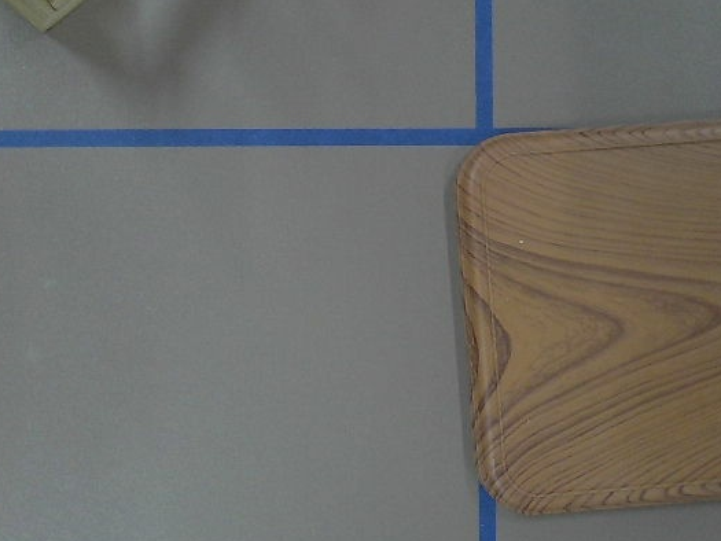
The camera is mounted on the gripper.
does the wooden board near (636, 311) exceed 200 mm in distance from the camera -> yes
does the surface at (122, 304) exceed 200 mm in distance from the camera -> yes
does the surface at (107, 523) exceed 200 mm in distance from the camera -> yes
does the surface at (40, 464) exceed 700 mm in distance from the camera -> no
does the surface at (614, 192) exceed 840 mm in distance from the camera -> no
